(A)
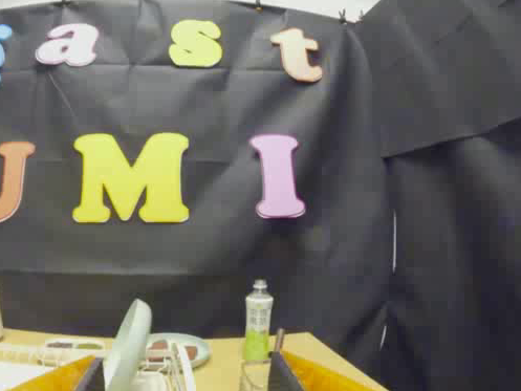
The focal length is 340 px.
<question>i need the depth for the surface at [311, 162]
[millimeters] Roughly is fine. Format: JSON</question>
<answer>{"value_mm": 1105}</answer>
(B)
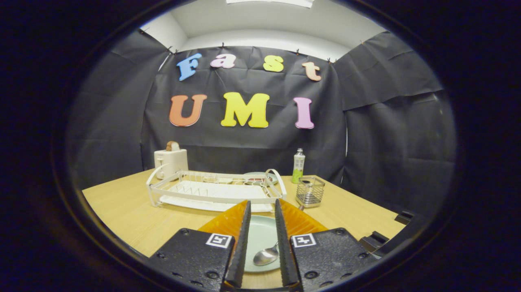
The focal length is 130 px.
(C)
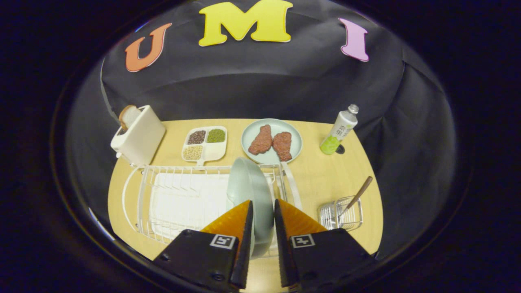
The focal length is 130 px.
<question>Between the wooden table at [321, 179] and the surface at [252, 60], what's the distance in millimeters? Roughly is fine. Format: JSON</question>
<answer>{"value_mm": 550}</answer>
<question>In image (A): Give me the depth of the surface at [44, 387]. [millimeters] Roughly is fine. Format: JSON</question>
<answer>{"value_mm": 84}</answer>
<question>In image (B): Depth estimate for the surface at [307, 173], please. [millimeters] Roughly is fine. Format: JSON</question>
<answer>{"value_mm": 970}</answer>
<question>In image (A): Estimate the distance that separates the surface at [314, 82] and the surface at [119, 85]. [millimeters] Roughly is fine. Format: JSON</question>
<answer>{"value_mm": 690}</answer>
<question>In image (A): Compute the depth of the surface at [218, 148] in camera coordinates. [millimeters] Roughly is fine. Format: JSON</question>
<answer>{"value_mm": 1046}</answer>
